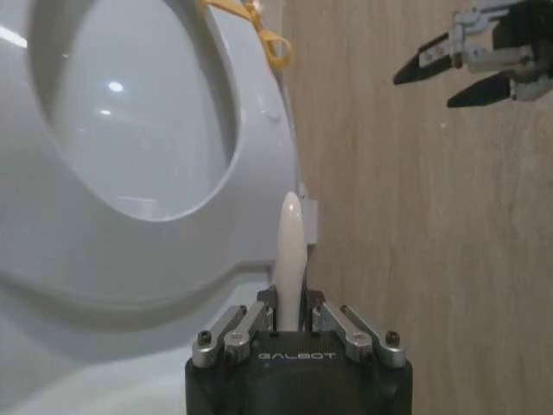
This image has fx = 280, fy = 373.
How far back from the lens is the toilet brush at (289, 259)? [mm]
Maybe 176 millimetres.

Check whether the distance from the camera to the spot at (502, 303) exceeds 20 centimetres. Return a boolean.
True

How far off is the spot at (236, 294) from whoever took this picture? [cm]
The spot at (236, 294) sits about 36.2 centimetres away.

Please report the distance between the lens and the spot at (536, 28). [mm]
Somewhere near 208 millimetres.

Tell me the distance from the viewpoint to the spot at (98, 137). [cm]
I'd say 32.2 centimetres.

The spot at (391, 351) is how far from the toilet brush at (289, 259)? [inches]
Around 3.0 inches, point to point.

